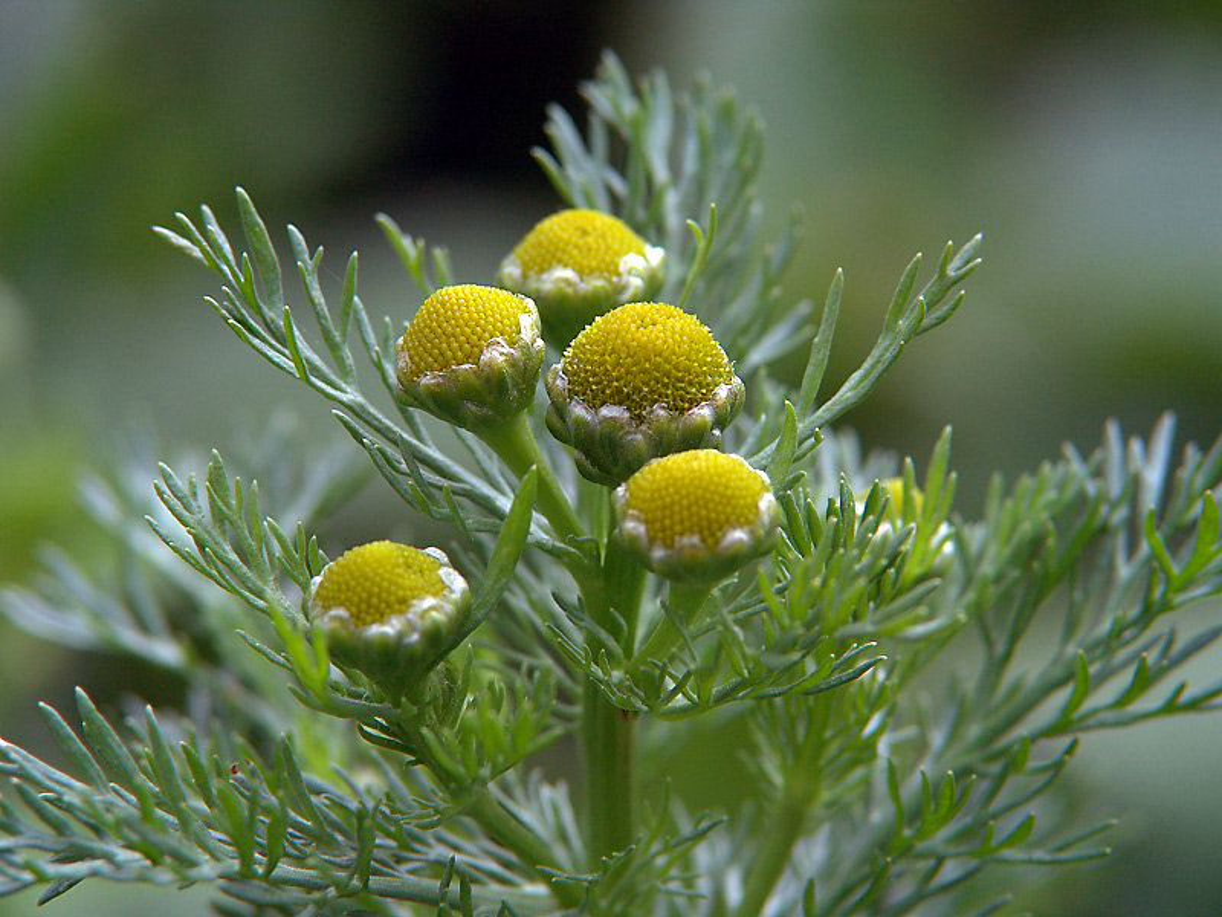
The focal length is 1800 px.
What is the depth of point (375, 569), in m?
0.07
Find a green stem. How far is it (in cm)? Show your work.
Position in the image: (608, 716)
Edges: (596, 868), (614, 541)
Size in pixels = √((614 − 596)² + (868 − 541)²) = 327 px
Actual size ≈ 1.4 cm
Distance from the camera = focal length × actual size / size in pixels = 1800 × 1.4 / 327 = 7.7 cm
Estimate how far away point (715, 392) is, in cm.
6.9
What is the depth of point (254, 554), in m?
0.07
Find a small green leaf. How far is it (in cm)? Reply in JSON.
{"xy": [821, 346], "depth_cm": 6.9}
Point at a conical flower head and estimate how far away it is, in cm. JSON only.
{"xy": [640, 390], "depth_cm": 6.9}
